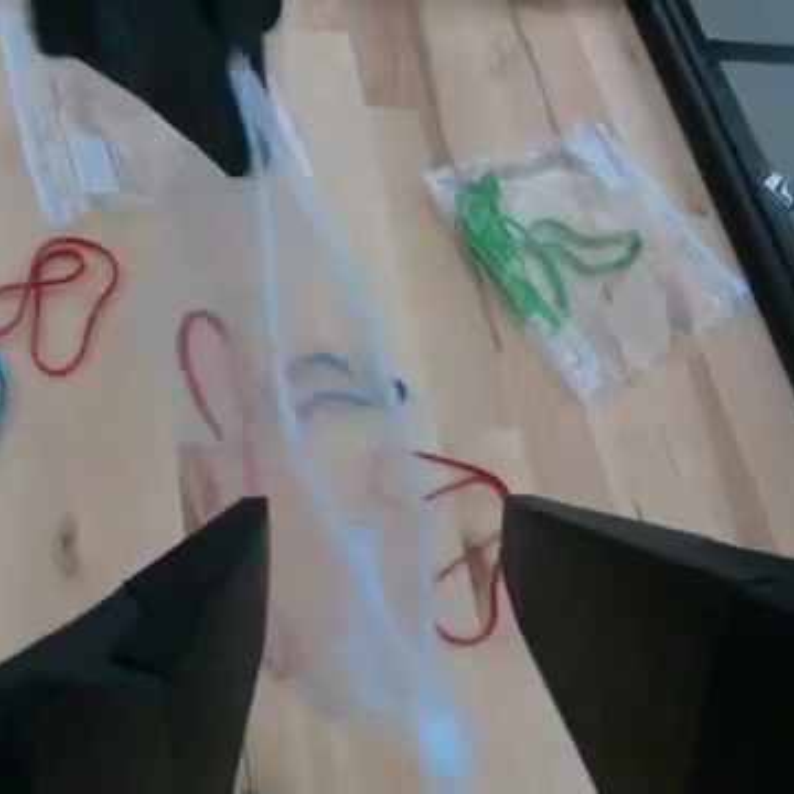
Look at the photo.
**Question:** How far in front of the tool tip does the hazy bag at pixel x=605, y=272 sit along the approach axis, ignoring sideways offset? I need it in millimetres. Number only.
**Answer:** 334

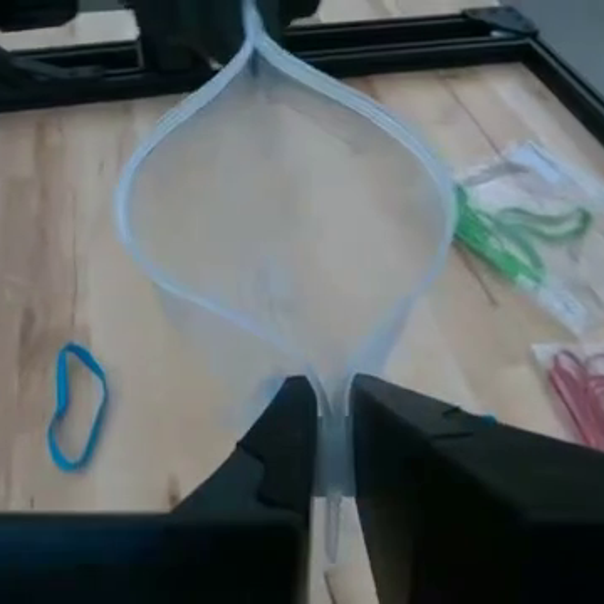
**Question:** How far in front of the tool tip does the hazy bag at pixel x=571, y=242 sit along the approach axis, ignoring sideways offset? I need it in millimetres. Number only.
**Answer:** 301

